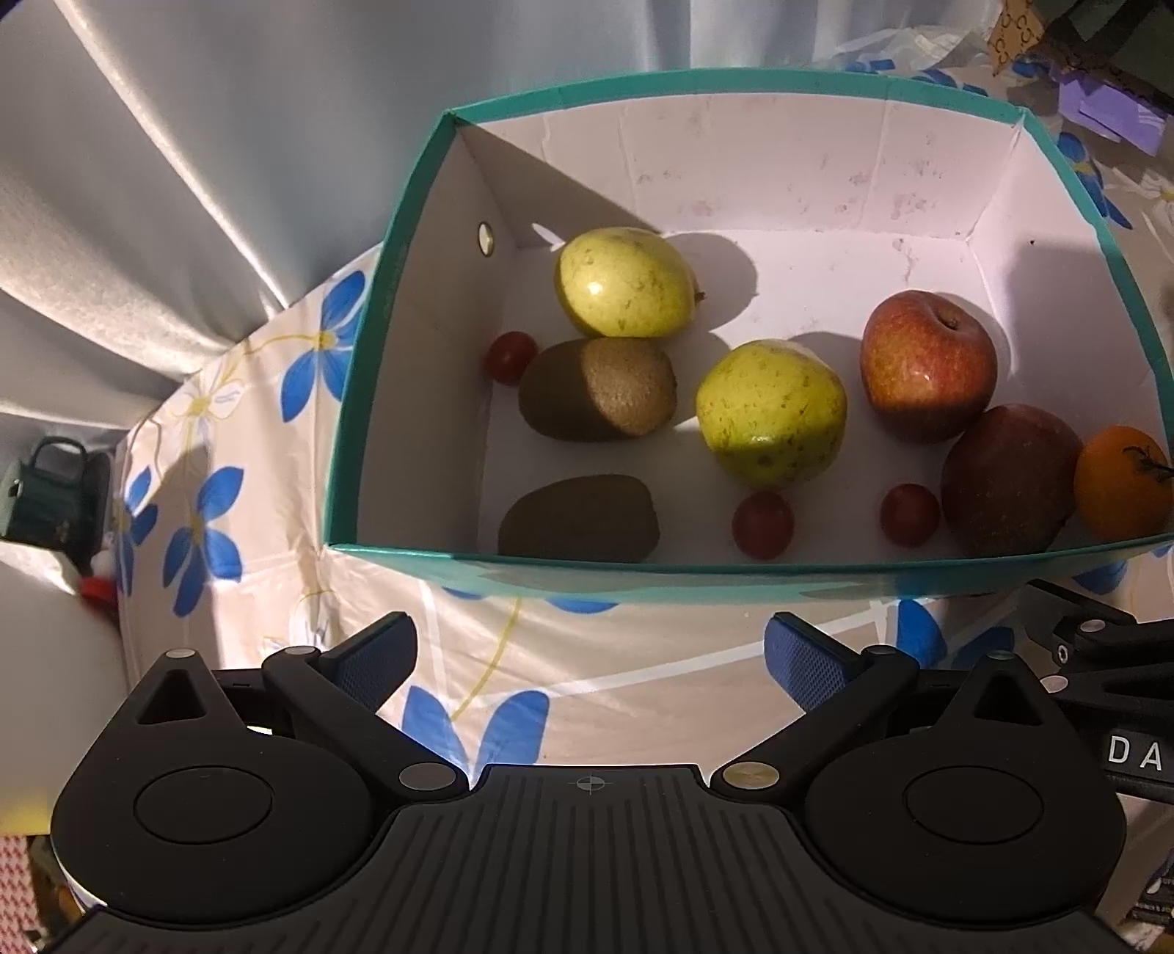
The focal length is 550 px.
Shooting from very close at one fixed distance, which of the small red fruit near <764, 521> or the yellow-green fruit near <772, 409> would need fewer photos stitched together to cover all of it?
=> the small red fruit
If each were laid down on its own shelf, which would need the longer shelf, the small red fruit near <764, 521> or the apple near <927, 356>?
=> the apple
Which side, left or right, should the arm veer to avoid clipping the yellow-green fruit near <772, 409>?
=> left
